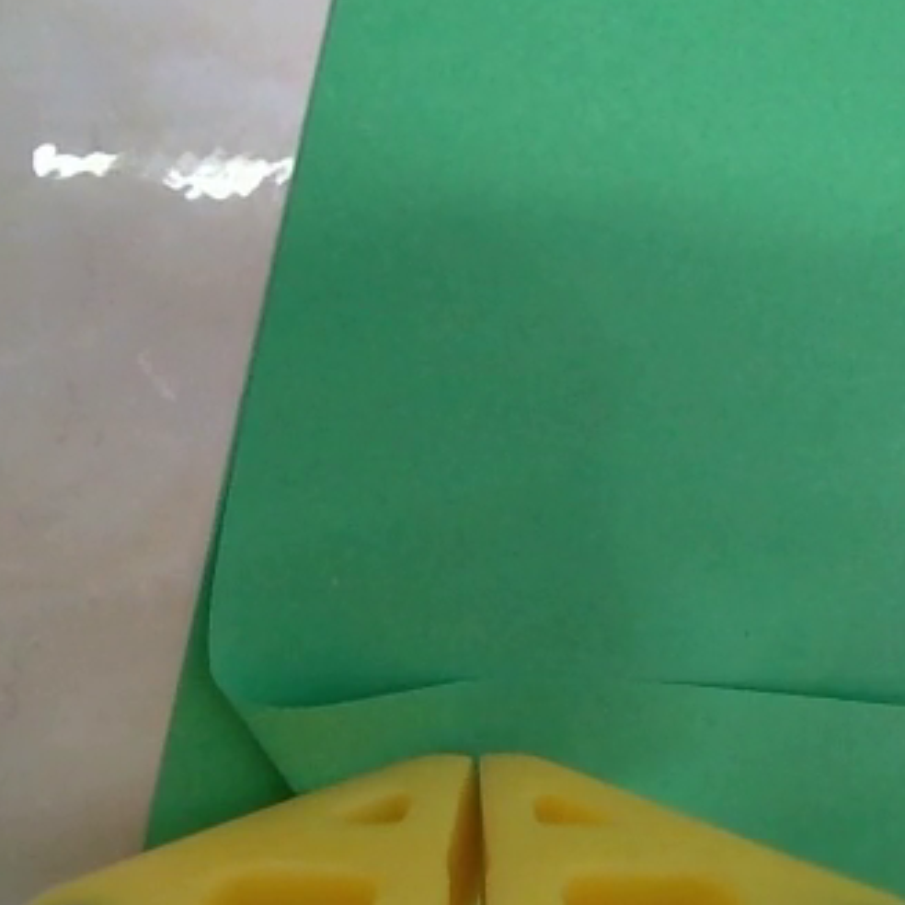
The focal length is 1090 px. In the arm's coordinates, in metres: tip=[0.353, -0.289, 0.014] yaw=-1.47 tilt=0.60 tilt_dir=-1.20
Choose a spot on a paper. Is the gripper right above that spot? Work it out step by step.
Paper: at (699, 288)
Spot straight below the gripper: (470, 801)
Error right in the image ≈ 0.021 m
Error up in the image ≈ 0.043 m
Image right, in the arm's axes = (cos(yaw), sin(yaw)) = (cos(-1.47), sin(-1.47)) = (0.101, -0.995)
Image up, in the arm's axes = (-sin(yaw), cos(yaw)) = (0.995, 0.101)
Move = error right * image right + error up * image up = 0.021 * (0.101, -0.995) + 0.043 * (0.995, 0.101) = (0.045, -0.017) m
Goal = tip + move = (0.353, -0.289) + (0.045, -0.017) = (0.398, -0.306) m
Length of the move = sqrt(0.045^2 + (-0.017)^2) = 0.048 m
Lined up (within 0.02 m)? 0.048 >= 0.02, so no
